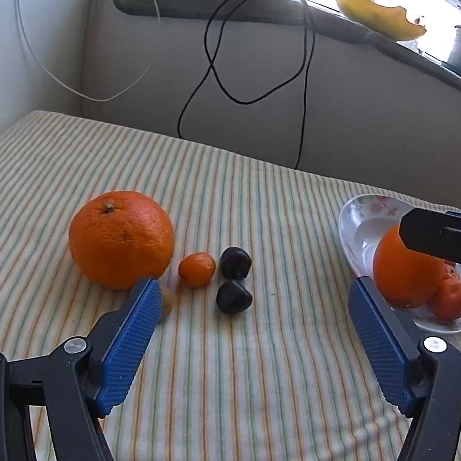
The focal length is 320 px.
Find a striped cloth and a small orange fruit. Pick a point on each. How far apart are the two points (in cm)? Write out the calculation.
Striped cloth: pixel (259, 417), depth ≈ 15.7 cm
Small orange fruit: pixel (196, 268), depth ≈ 21.7 cm
Offset across the image ≈ 9.2 cm
Depth offset = 21.7 - 15.7 = 6.0 cm
Distance = √(offset across the image² + depth offset²) = √(9.2² + 6.0²) = 11.0 cm
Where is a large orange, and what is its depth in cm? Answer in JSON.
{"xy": [121, 237], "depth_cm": 17.7}
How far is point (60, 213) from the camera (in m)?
0.231
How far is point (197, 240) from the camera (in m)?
0.258
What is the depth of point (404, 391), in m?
0.062
